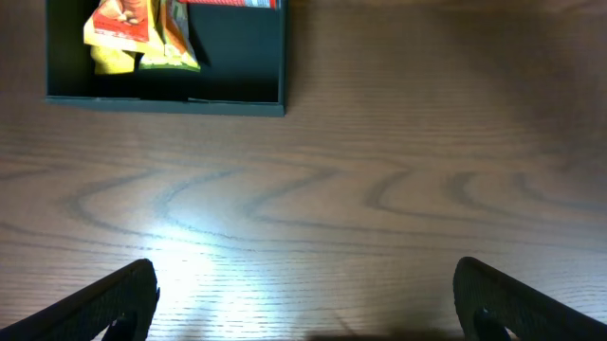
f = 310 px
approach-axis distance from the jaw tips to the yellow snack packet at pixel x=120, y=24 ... 22.2 cm
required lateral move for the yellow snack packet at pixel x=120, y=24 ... left
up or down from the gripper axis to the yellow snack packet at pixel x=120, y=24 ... up
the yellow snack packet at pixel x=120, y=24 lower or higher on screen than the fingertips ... higher
